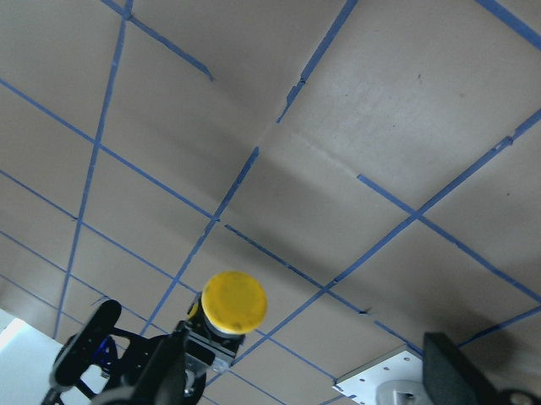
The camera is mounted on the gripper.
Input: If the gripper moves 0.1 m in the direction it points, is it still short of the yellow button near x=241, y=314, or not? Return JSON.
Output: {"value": true}
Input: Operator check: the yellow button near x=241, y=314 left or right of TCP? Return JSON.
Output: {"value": "left"}
